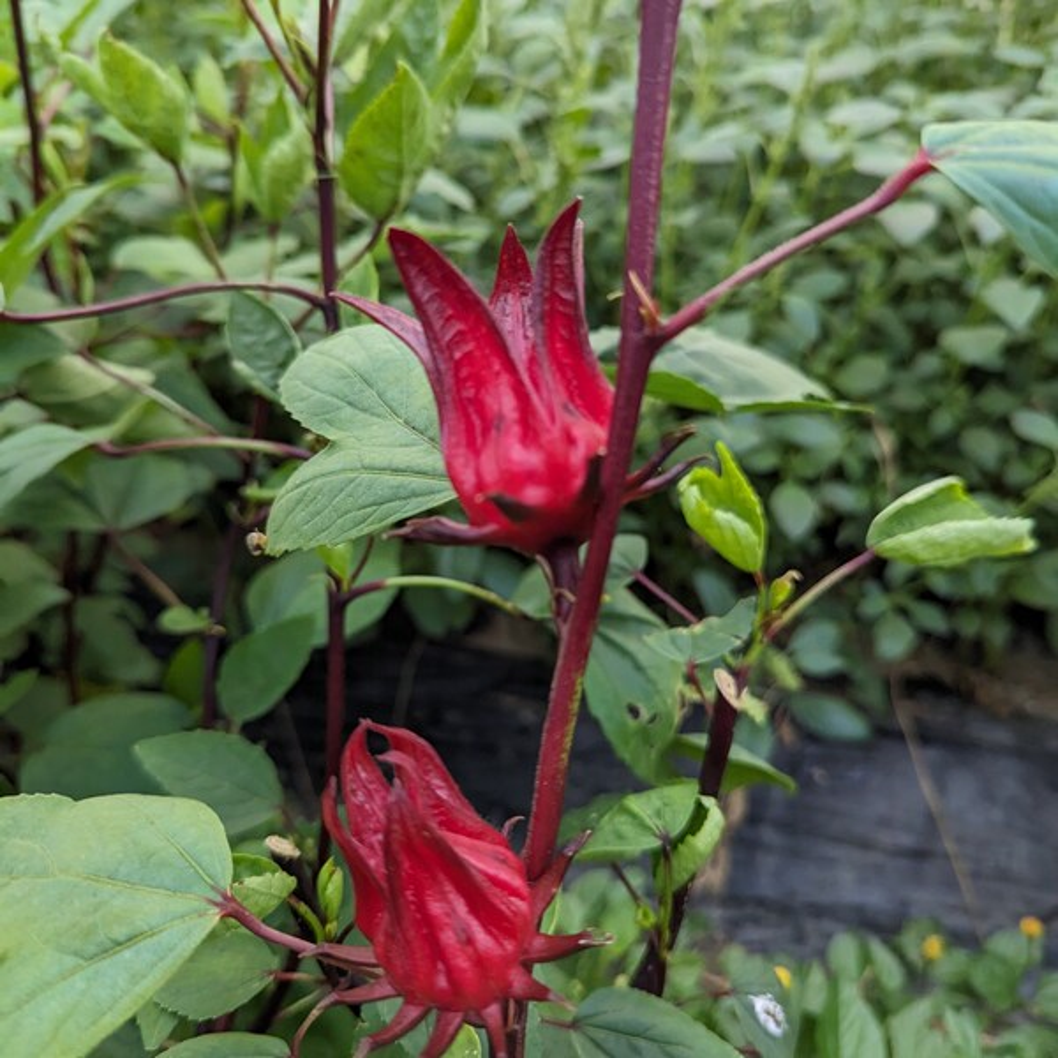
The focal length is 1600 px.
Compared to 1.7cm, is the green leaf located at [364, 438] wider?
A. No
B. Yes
B. Yes

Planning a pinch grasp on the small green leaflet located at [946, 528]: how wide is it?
1.5cm

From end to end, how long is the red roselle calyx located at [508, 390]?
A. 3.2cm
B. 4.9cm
B. 4.9cm

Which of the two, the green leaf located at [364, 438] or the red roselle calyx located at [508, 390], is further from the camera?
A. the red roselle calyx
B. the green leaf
B. the green leaf

